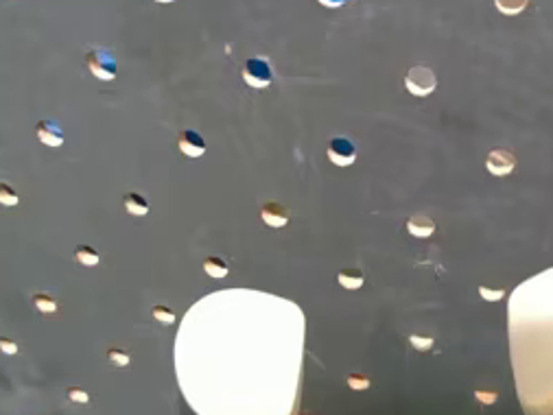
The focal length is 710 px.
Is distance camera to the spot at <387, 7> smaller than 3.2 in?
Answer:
No
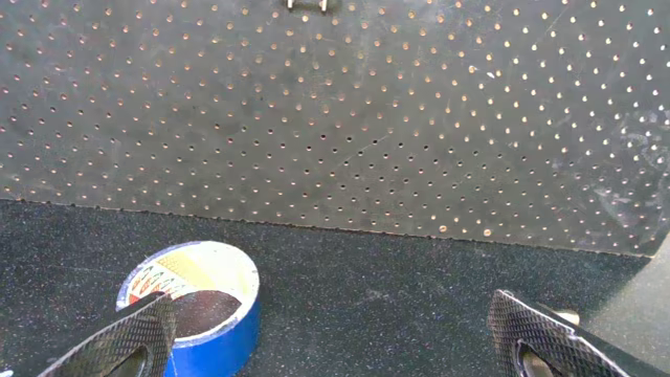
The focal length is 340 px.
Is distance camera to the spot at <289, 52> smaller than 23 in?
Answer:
Yes
